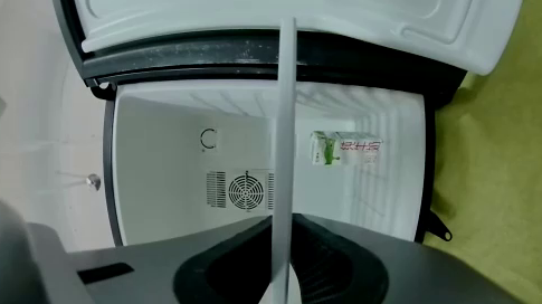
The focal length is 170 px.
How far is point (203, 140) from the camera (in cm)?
37.2
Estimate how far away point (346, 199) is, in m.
0.363
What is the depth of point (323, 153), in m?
0.264
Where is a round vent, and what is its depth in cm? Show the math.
Location: (244, 191)
Edges: (233, 179), (258, 205)
Span in the image = √((258 - 233)² + (205 - 179)²) = 36 px
True span ≈ 8.2 cm
Depth = focal length × true span / span in the image = 170 × 8.2 / 36 = 38.7 cm
